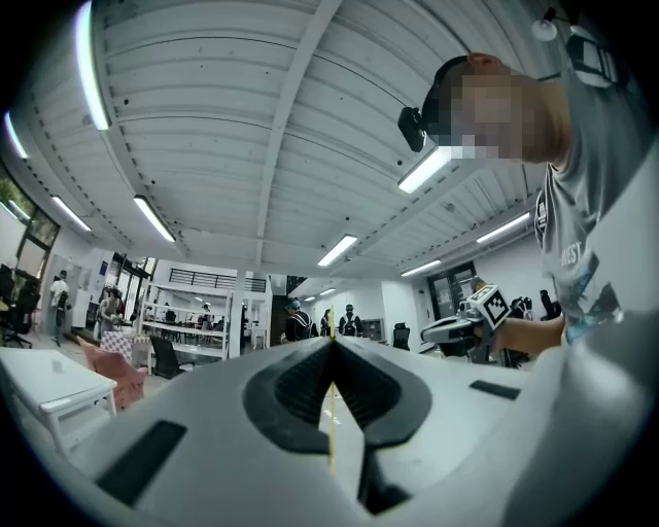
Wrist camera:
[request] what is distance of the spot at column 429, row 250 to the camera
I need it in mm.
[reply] 3570 millimeters
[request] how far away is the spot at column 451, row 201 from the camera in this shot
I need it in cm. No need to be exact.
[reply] 192 centimeters
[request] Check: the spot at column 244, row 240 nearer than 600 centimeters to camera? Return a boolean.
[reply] true
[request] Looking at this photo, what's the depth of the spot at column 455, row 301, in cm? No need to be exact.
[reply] 413 centimeters
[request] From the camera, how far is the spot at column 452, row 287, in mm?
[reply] 4233 millimeters
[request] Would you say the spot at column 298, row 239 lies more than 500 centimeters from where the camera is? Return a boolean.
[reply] false
